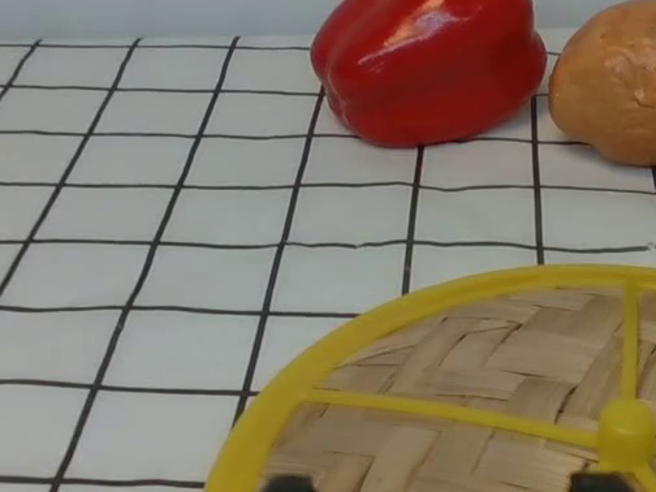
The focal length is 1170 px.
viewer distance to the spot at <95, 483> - 34 centimeters
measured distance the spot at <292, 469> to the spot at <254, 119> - 21 centimeters
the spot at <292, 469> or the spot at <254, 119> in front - the spot at <292, 469>
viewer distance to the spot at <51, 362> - 38 centimeters
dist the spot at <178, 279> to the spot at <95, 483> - 9 centimeters
